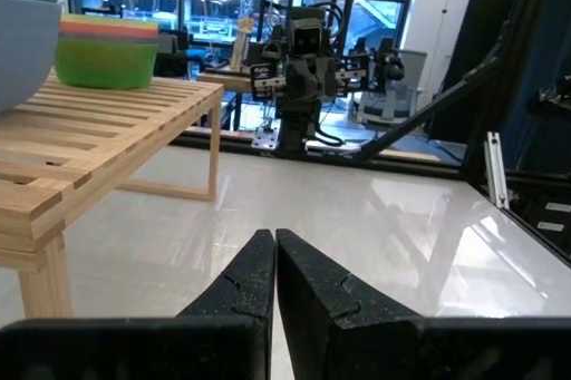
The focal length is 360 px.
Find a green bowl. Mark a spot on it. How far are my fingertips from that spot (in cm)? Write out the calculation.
Where the fingertips would meet: pixel (273, 246), depth ~ 11.0 cm
Green bowl: pixel (104, 64), depth ~ 36.7 cm
Forward = object depth - fingertip depth = 36.7 - 11.0 = 25.7 cm
Right of the fingertips ~ -14.8 cm
Down from the fingertips ~ -14.1 cm
Straight-line distance = sqrt(forward**2 + right**2 + down**2) = sqrt(25.7**2 + (-14.8)**2 + (-14.1)**2) = 32.8 cm
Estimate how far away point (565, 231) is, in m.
0.761
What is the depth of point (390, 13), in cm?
441.0
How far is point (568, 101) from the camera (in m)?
0.813
